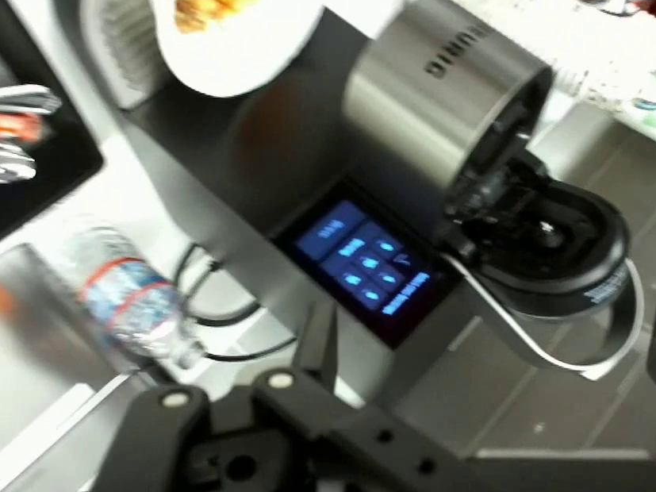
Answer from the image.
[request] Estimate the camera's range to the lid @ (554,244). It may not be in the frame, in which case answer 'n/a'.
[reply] ~15.7 in
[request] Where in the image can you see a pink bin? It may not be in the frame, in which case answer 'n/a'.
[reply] n/a
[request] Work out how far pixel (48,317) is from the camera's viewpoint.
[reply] ~20.7 in
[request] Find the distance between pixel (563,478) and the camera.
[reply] ~3.4 in
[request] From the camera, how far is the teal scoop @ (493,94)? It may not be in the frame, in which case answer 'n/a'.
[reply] n/a
